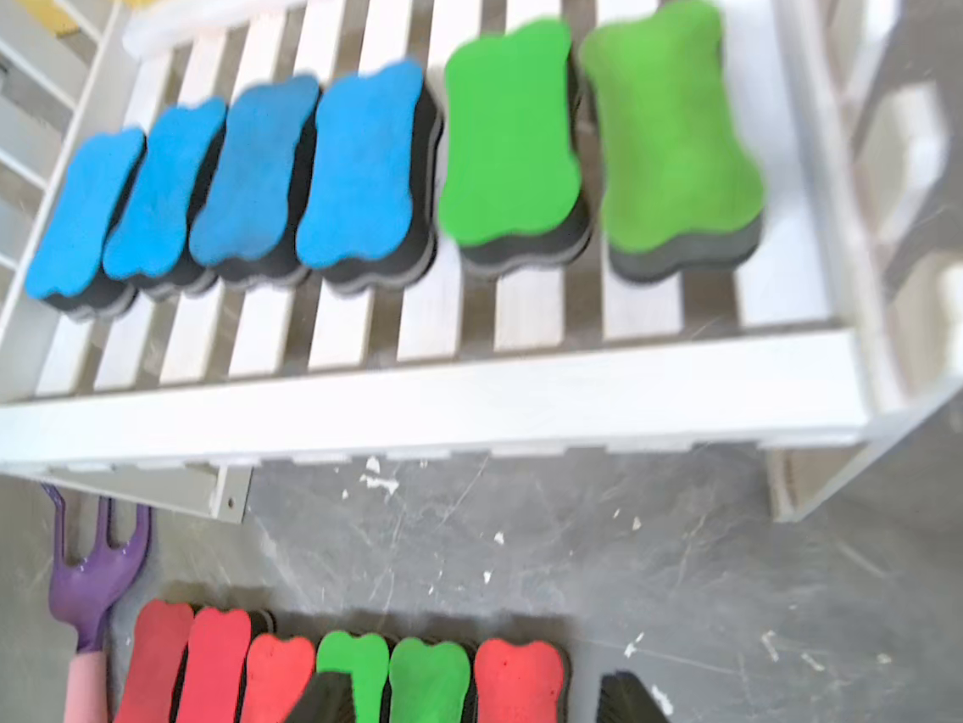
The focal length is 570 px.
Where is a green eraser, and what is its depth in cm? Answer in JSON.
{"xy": [681, 209], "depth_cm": 13.6}
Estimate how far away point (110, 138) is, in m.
0.235
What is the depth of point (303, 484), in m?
0.328
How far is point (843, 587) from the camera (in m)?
0.228
